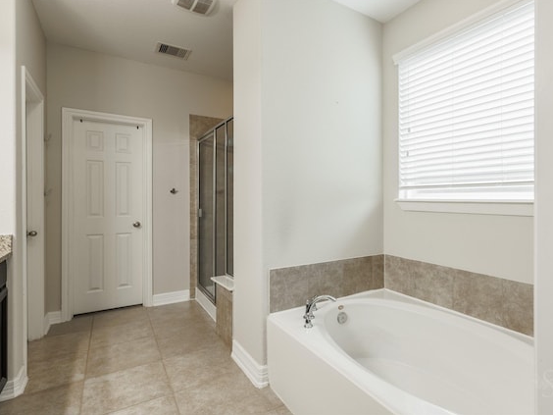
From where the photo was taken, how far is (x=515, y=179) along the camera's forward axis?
5.71 feet

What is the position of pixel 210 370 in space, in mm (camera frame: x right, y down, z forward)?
(-442, 1088, 2114)

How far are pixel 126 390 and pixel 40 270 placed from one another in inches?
53.4

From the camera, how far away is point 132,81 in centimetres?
329

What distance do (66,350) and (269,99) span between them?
7.74ft

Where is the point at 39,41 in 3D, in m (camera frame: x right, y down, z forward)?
(-1.96, -1.37, 2.60)

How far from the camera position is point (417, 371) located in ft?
6.13

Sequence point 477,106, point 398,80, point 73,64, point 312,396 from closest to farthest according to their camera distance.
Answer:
1. point 312,396
2. point 477,106
3. point 398,80
4. point 73,64

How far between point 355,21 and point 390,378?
2441 millimetres

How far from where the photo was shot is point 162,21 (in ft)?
8.53

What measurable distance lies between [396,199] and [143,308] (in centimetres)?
271

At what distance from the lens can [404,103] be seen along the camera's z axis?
7.72 ft

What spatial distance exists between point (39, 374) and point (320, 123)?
2.48 meters

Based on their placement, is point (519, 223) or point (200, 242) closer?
point (519, 223)

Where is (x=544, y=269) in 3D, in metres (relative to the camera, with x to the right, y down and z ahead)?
(0.37, 0.08, 0.43)

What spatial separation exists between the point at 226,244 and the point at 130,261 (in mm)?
1222

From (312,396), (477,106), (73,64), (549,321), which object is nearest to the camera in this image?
(549,321)

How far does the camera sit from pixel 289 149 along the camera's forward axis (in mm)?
2030

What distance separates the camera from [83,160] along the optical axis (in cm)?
308

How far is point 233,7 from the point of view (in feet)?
7.69

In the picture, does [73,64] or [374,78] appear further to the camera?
[73,64]

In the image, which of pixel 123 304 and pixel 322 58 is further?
pixel 123 304

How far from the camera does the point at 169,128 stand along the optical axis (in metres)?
3.46
